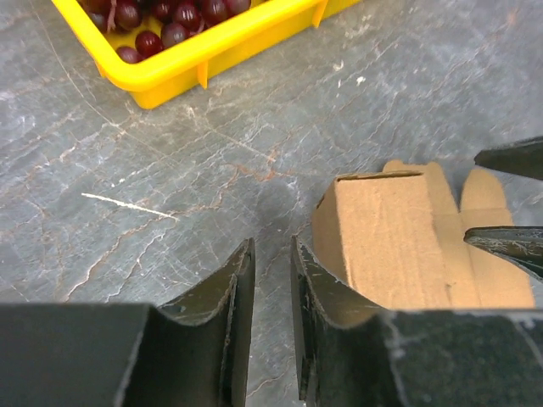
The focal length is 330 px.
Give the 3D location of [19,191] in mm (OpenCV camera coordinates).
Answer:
(-176, -9, 226)

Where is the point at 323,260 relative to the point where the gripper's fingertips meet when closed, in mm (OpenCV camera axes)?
(34, 19, 77)

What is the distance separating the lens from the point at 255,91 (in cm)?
28.5

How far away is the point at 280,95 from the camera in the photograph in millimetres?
289

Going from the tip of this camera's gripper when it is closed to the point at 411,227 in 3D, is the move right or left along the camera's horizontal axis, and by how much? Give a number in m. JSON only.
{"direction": "right", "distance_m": 0.073}

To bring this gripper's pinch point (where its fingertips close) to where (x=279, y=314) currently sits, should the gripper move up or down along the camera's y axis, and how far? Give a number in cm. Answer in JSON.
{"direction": "down", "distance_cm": 6.0}

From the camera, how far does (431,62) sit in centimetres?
33.9

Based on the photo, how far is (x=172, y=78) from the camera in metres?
0.235

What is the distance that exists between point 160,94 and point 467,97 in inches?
11.65

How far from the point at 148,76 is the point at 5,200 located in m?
0.131

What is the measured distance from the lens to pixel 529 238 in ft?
0.555

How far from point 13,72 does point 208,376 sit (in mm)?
291

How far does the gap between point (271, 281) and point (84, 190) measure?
0.489 ft

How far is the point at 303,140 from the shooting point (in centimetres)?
28.3

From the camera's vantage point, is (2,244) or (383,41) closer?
(2,244)

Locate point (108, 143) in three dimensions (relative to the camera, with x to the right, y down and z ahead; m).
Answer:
(-0.126, -0.045, 0.247)

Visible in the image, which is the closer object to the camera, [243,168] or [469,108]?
[243,168]

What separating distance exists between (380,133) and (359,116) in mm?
25

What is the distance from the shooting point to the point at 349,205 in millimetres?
177

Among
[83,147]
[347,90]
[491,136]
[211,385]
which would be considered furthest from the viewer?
[491,136]

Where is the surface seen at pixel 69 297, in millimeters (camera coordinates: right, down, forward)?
(-135, 61, 215)

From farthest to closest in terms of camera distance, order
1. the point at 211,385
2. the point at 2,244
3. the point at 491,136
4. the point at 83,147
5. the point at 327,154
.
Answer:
the point at 491,136
the point at 327,154
the point at 83,147
the point at 2,244
the point at 211,385

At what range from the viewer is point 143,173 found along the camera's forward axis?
247 millimetres

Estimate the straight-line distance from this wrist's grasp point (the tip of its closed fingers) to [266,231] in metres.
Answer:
0.106

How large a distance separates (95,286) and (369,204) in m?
0.184

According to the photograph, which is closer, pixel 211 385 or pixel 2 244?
pixel 211 385

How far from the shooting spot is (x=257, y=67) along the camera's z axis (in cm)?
29.2
